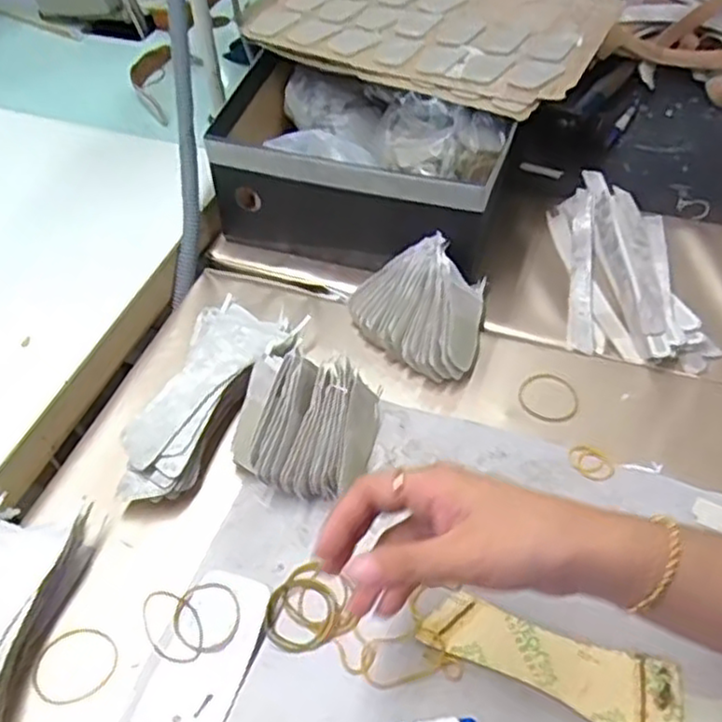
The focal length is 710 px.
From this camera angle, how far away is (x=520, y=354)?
0.584m

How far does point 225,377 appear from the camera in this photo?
1.771ft

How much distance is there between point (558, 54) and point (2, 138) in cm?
56.5

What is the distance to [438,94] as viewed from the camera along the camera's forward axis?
624 mm

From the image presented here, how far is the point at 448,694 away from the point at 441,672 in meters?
0.013

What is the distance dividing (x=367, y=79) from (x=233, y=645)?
0.490 metres

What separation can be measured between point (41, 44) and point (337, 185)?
56.8 centimetres

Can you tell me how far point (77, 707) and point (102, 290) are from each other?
0.345 meters

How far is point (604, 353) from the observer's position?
58.4 centimetres

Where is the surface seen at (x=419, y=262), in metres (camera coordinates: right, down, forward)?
(0.048, -0.082, 0.592)

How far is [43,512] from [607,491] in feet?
1.310

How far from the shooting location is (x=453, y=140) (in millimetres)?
611

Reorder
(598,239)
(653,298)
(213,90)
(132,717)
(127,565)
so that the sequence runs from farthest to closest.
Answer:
1. (213,90)
2. (598,239)
3. (653,298)
4. (127,565)
5. (132,717)

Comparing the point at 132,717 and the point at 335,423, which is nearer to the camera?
the point at 132,717

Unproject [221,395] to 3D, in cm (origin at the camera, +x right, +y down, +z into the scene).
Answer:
(-10.4, 2.6, 53.4)

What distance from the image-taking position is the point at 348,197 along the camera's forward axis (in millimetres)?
593

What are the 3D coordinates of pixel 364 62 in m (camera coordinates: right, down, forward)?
(0.003, -0.272, 0.650)

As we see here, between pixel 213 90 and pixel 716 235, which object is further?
pixel 213 90

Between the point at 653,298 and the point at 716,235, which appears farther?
the point at 716,235

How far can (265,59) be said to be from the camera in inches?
27.24

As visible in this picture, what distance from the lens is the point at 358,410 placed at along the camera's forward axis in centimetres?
51.3

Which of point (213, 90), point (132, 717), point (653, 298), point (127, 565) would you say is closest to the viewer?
point (132, 717)

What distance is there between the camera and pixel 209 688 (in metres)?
0.431
